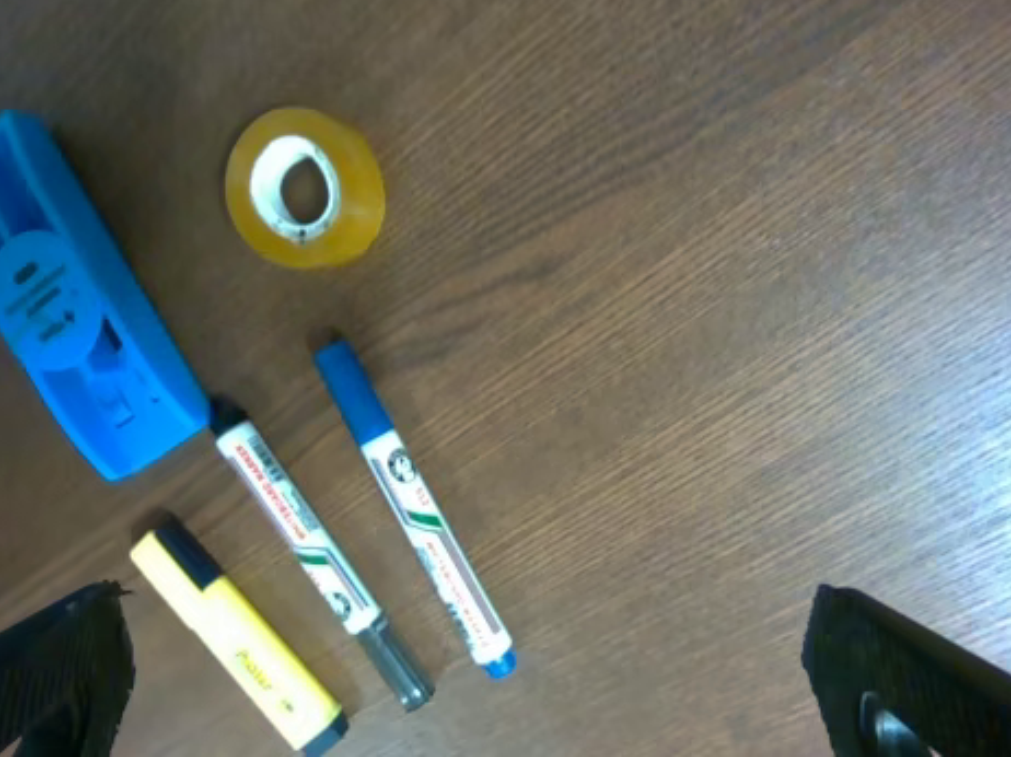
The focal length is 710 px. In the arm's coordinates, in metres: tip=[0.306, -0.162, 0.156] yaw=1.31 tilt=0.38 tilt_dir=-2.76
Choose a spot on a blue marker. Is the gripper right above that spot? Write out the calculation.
Blue marker: pixel (338, 364)
Spot straight below the gripper: (585, 401)
Gap right in the image ~ -0.091 m
Gap up in the image ~ 0.012 m
Image right, in the arm's axes = (cos(yaw), sin(yaw)) = (cos(1.31), sin(1.31)) = (0.258, 0.966)
Image up, in the arm's axes = (-sin(yaw), cos(yaw)) = (-0.966, 0.258)
Move = gap right * image right + gap up * image up = -0.091 * (0.258, 0.966) + 0.012 * (-0.966, 0.258) = (-0.035, -0.085) m
New position = tip + move = (0.306, -0.162) + (-0.035, -0.085) = (0.271, -0.247) m
Length of the move = sqrt((-0.035)**2 + (-0.085)**2) = 0.092 m
Lined up (within 0.02 m)? 0.092 >= 0.02, so no
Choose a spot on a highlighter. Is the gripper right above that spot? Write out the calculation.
Highlighter: pixel (182, 572)
Spot straight below the gripper: (585, 401)
Gap right in the image ~ -0.162 m
Gap up in the image ~ -0.076 m
Image right, in the arm's axes = (cos(yaw), sin(yaw)) = (cos(1.31), sin(1.31)) = (0.258, 0.966)
Image up, in the arm's axes = (-sin(yaw), cos(yaw)) = (-0.966, 0.258)
Move = gap right * image right + gap up * image up = -0.162 * (0.258, 0.966) + (-0.076) * (-0.966, 0.258) = (0.032, -0.176) m
New position = tip + move = (0.306, -0.162) + (0.032, -0.176) = (0.338, -0.338) m
Length of the move = sqrt(0.032**2 + (-0.176)**2) = 0.179 m
Lined up (within 0.02 m)? 0.179 >= 0.02, so no
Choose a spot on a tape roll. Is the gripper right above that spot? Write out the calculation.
Tape roll: pixel (294, 136)
Spot straight below the gripper: (585, 401)
Gap right in the image ~ -0.101 m
Gap up in the image ~ 0.093 m
Image right, in the arm's axes = (cos(yaw), sin(yaw)) = (cos(1.31), sin(1.31)) = (0.258, 0.966)
Image up, in the arm's axes = (-sin(yaw), cos(yaw)) = (-0.966, 0.258)
Move = gap right * image right + gap up * image up = -0.101 * (0.258, 0.966) + 0.093 * (-0.966, 0.258) = (-0.116, -0.074) m
New position = tip + move = (0.306, -0.162) + (-0.116, -0.074) = (0.190, -0.236) m
Length of the move = sqrt((-0.116)**2 + (-0.074)**2) = 0.138 m
Lined up (within 0.02 m)? 0.138 >= 0.02, so no
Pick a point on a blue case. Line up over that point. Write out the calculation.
Blue case: pixel (75, 318)
Spot straight below the gripper: (585, 401)
Gap right in the image ~ -0.194 m
Gap up in the image ~ 0.028 m
Image right, in the arm's axes = (cos(yaw), sin(yaw)) = (cos(1.31), sin(1.31)) = (0.258, 0.966)
Image up, in the arm's axes = (-sin(yaw), cos(yaw)) = (-0.966, 0.258)
Move = gap right * image right + gap up * image up = -0.194 * (0.258, 0.966) + 0.028 * (-0.966, 0.258) = (-0.077, -0.180) m
New position = tip + move = (0.306, -0.162) + (-0.077, -0.180) = (0.229, -0.342) m
Length of the move = sqrt((-0.077)**2 + (-0.180)**2) = 0.196 m
Lined up before the move (within 0.02 m)? 0.196 >= 0.02, so no
